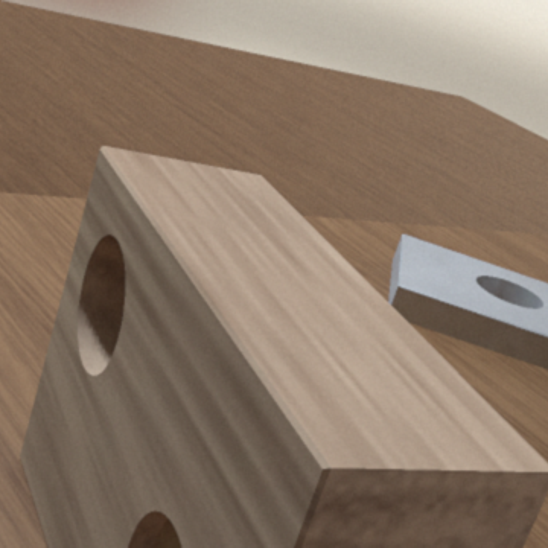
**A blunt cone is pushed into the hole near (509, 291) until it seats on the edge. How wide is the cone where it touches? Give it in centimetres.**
Approximately 2.3cm

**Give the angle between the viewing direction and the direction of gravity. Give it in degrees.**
Approximately 70°

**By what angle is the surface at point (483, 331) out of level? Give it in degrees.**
Approximately 90°

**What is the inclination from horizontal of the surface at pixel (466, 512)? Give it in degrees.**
Approximately 90°

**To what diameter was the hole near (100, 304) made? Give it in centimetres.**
Approximately 2.1cm

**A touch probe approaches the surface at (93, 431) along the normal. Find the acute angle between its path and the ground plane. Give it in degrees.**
Approximately 0°

